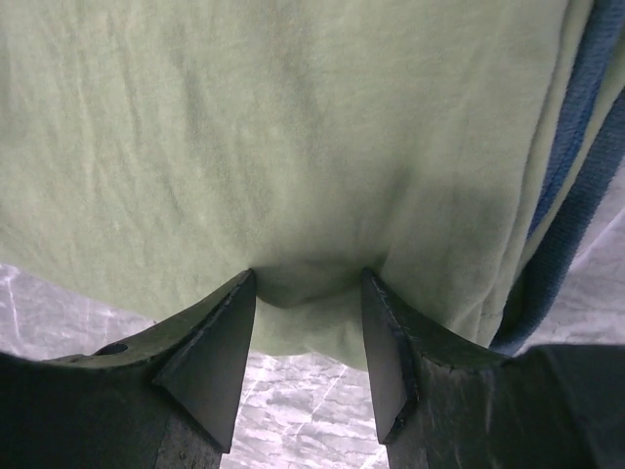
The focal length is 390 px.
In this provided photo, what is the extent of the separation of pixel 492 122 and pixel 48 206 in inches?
8.21

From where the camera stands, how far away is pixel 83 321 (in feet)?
0.822

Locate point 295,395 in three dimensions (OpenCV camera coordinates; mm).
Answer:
(-14, 88, 207)

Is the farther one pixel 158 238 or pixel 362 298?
pixel 158 238

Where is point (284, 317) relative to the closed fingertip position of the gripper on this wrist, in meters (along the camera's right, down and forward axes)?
(-0.010, 0.017, 0.012)

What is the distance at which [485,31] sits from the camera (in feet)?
0.322

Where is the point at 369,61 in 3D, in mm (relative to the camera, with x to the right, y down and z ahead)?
(14, -50, 111)

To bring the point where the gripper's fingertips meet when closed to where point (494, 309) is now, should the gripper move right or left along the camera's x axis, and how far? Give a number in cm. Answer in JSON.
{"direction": "right", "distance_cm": 6.4}

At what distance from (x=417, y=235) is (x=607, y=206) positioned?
5.9 cm

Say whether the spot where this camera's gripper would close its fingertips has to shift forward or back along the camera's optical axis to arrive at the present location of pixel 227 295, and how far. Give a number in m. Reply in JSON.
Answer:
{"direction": "back", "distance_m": 0.035}

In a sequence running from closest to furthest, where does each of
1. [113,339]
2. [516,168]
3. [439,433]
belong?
[439,433] < [516,168] < [113,339]

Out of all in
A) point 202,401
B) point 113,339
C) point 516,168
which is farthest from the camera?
point 113,339

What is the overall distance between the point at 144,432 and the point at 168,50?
123mm

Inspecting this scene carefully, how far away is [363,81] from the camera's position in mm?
114

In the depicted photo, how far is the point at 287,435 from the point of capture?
0.224m

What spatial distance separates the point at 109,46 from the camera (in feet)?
0.473

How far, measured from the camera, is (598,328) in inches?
5.31

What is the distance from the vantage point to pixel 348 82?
11.5 centimetres

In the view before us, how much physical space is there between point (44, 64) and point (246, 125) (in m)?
0.099

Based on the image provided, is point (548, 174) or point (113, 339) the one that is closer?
point (548, 174)

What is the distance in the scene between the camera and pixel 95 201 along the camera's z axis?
182 millimetres

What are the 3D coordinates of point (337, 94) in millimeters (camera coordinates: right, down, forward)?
(5, -43, 118)

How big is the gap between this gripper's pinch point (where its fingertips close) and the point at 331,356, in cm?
3.9

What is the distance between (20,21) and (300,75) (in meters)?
0.126

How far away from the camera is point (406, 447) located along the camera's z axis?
0.253 feet

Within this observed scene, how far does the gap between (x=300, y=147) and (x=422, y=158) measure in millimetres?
40
